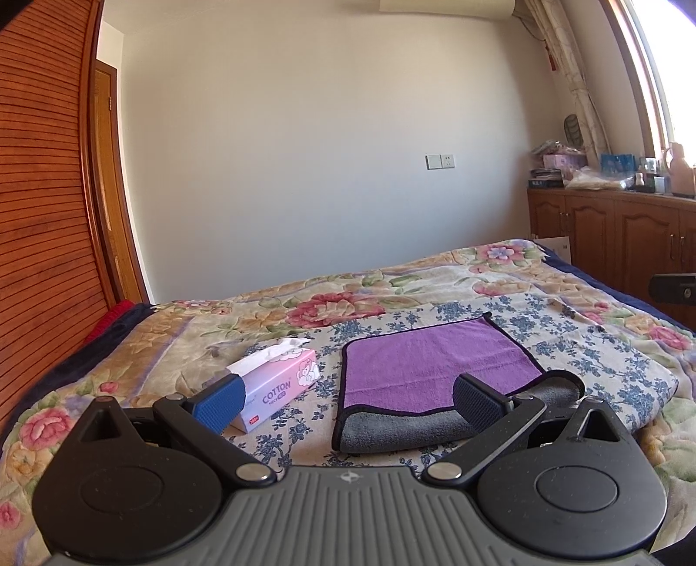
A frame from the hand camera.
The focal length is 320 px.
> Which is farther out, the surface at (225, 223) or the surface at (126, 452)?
The surface at (225, 223), I'd say.
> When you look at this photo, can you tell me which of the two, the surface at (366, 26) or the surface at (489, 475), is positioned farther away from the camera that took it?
The more distant is the surface at (366, 26).
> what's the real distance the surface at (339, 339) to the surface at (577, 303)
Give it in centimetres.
Around 53.5 cm.
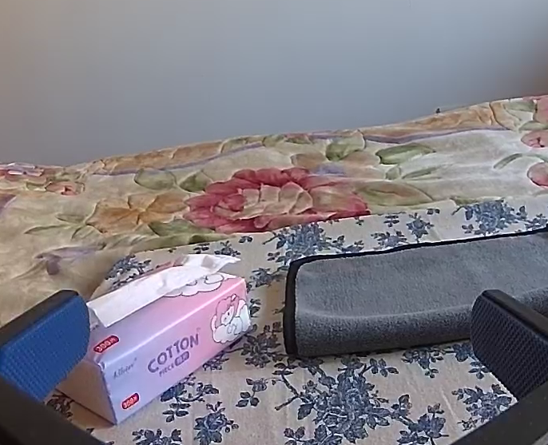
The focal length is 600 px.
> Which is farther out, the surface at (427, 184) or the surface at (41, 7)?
The surface at (41, 7), I'd say.
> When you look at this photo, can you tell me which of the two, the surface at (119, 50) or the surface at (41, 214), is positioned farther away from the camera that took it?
The more distant is the surface at (119, 50).
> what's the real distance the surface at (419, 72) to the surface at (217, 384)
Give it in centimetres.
Around 151.0 cm.
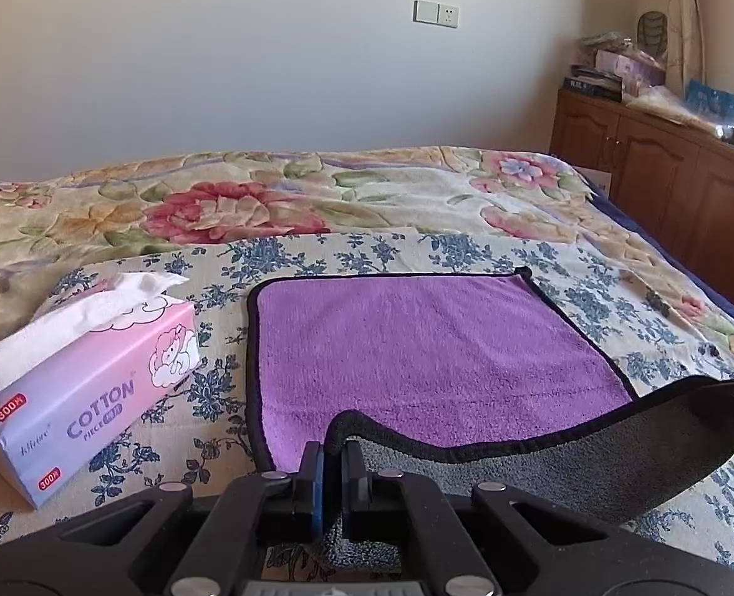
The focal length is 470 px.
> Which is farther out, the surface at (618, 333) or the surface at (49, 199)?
The surface at (49, 199), I'd say.
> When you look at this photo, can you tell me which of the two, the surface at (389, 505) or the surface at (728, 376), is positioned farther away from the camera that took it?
The more distant is the surface at (728, 376).
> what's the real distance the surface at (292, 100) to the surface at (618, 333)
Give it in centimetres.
Around 136.3 cm.
